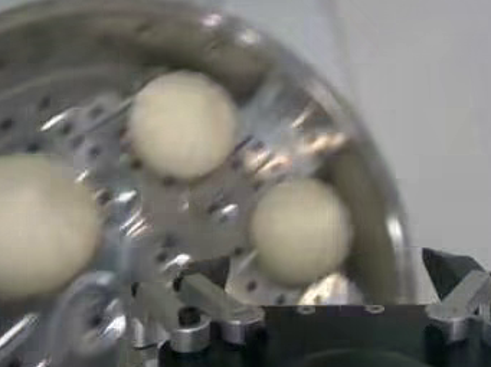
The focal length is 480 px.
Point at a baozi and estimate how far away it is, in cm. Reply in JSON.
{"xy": [301, 229], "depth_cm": 32.2}
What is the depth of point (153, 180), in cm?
32.5
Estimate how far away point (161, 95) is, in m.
0.315
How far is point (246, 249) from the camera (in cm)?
33.7
